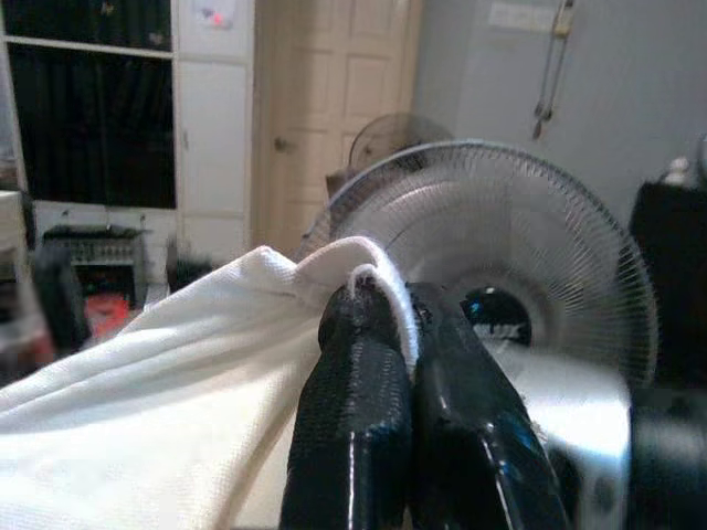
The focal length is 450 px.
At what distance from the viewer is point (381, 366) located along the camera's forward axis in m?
0.063

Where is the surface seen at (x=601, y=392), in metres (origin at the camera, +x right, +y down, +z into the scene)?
(0.078, 0.040, 0.142)

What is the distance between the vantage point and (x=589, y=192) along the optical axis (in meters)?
0.532

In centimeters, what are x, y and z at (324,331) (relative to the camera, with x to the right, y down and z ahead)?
(-0.6, 1.1, 7.8)

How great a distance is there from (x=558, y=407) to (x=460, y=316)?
8.6 cm

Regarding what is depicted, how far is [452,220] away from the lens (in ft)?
1.796

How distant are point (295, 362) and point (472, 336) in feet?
0.162

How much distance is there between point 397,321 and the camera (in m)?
0.072

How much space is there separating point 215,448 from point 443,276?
46.8cm

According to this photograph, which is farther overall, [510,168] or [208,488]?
[510,168]

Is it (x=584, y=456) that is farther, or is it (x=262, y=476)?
(x=584, y=456)

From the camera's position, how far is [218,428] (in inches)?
4.13

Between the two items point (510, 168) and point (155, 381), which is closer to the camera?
point (155, 381)

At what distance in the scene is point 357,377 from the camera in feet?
0.200

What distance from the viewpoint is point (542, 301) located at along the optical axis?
1.757 ft

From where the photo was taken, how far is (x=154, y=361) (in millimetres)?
119
